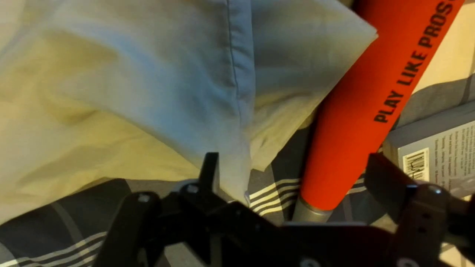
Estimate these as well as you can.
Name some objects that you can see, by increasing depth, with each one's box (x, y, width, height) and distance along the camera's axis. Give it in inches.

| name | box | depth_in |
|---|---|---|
| red baseball bat | [301, 0, 163, 211] | 9.3 |
| gray book | [383, 102, 92, 95] | 11.4 |

